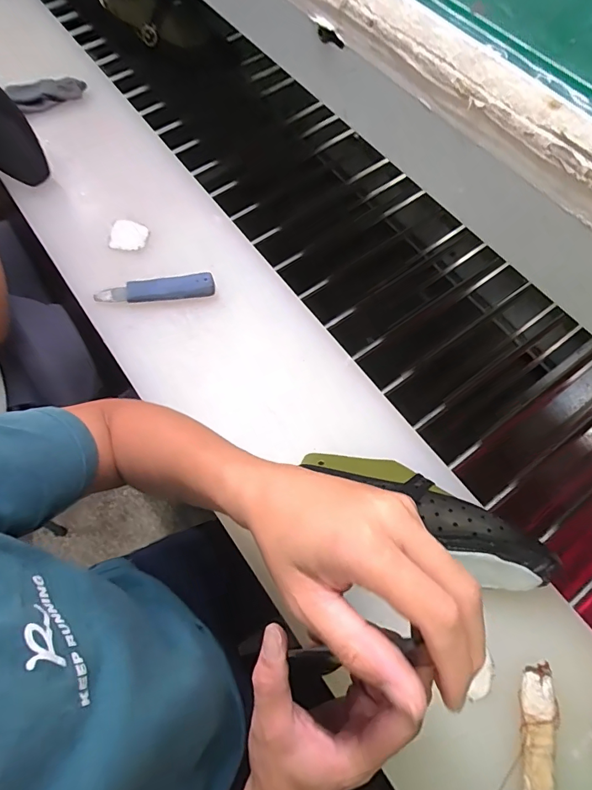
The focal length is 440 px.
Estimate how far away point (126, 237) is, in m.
0.63
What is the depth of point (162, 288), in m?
0.58
